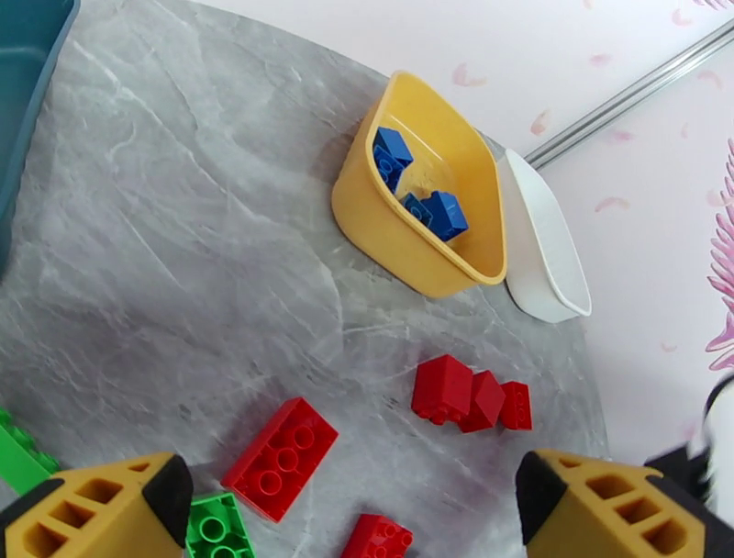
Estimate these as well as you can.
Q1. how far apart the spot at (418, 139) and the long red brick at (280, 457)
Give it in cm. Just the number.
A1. 39.0

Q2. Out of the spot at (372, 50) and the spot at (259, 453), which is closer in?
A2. spot at (259, 453)

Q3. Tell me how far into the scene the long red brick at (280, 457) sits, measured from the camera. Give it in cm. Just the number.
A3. 18.5

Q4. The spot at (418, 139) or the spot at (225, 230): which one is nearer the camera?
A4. spot at (225, 230)

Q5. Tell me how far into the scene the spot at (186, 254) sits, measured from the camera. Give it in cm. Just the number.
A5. 21.3

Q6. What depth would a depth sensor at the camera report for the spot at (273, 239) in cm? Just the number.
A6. 25.9

